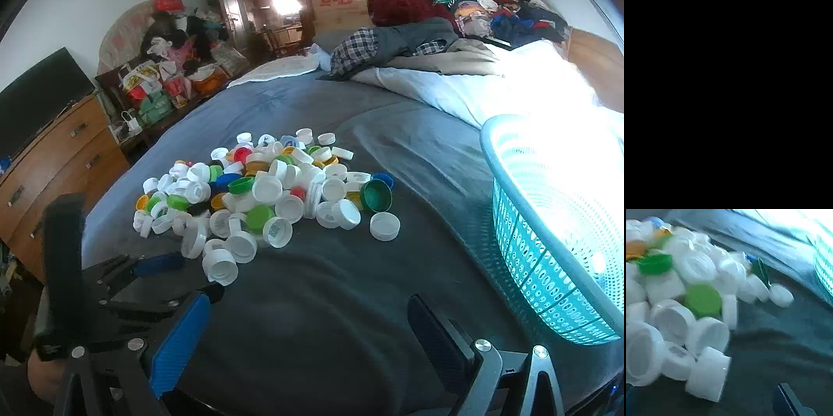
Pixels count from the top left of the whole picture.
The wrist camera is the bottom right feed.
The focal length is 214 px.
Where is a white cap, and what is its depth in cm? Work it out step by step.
Position in the image: (707, 376)
Edge pixels: (700, 398), (717, 349)
Size in the image = √((717 − 700)² + (398 − 349)²) = 52 px
Actual size ≈ 3.3 cm
Distance = focal length × actual size / size in the image = 214 × 3.3 / 52 = 13.6 cm
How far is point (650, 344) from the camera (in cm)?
12.6
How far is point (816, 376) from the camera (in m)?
0.187
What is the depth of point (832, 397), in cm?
17.4
